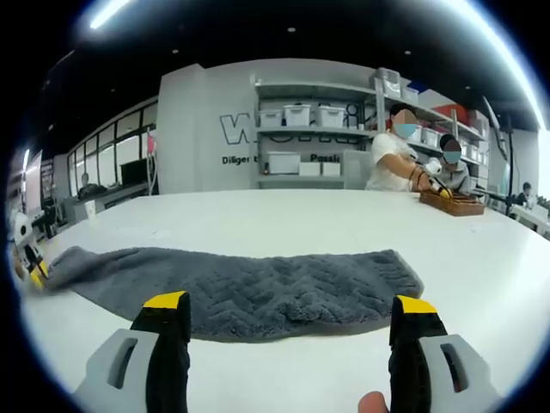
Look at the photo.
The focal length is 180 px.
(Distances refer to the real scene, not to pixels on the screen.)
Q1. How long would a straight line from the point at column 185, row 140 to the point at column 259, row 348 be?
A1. 2.90 m.

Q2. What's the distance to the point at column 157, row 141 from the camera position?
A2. 2.21 m.

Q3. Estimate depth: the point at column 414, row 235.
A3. 0.36 m.

